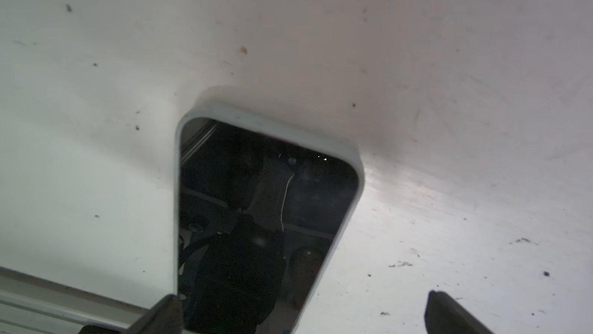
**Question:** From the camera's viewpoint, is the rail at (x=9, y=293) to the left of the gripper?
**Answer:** yes

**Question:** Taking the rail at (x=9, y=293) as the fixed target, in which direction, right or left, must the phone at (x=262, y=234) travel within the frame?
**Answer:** left

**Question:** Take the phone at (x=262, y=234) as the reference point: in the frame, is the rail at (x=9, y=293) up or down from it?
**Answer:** down

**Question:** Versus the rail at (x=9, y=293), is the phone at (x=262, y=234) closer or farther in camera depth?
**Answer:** closer

